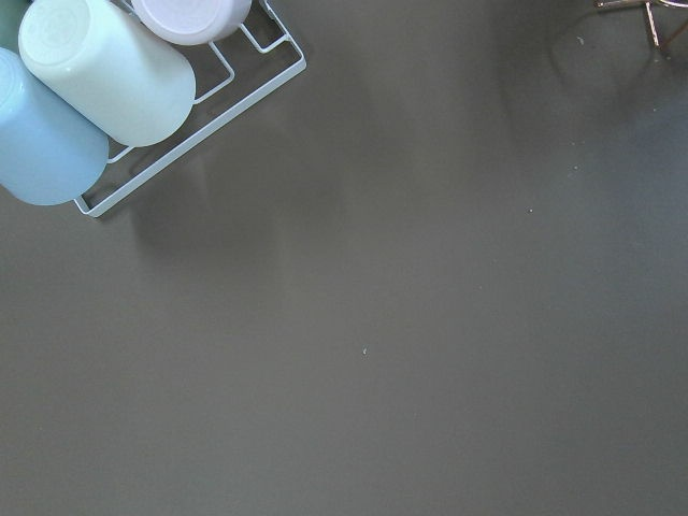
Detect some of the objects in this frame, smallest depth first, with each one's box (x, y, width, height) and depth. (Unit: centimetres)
- white cup: [19, 0, 177, 146]; 29.8 cm
- light blue cup: [0, 48, 109, 157]; 30.6 cm

